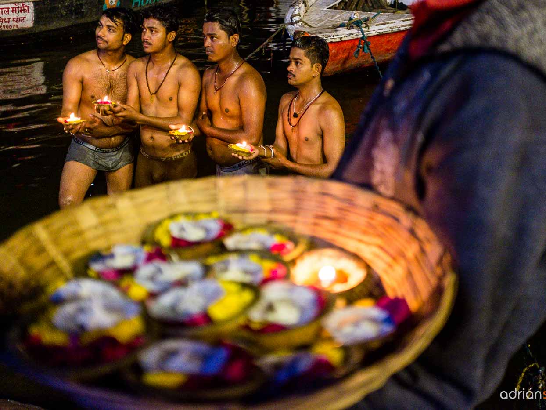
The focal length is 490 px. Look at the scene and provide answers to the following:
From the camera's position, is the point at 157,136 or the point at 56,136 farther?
the point at 56,136

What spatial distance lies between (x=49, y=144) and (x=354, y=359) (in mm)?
8508

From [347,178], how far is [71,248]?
1.17 metres

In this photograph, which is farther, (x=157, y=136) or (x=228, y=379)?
(x=157, y=136)

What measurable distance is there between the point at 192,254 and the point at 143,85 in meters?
4.26

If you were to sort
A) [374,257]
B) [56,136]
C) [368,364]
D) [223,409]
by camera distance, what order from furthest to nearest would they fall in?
[56,136]
[374,257]
[368,364]
[223,409]

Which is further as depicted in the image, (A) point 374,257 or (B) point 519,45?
(A) point 374,257

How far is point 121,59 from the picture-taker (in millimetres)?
6146

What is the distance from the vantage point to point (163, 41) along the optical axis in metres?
5.76

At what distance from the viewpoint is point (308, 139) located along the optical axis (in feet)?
16.6

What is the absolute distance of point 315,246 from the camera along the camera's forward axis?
223 centimetres

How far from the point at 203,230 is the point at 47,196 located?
571 cm

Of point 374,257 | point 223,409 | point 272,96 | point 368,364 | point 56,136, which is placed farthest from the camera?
point 272,96

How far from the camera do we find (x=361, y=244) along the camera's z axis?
6.90 feet

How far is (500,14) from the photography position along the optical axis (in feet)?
4.49

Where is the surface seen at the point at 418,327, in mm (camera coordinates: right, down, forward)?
(416, 350, 1398)

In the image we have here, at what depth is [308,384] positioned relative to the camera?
138cm

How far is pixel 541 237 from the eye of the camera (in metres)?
1.37

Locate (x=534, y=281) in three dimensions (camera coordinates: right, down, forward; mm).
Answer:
(849, 249, 1577)

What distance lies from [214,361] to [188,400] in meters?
0.20

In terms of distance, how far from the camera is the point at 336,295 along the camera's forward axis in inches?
75.0

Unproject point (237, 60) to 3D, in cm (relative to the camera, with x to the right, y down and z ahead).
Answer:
(-41, -165, 565)

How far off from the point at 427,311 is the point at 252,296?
0.64m
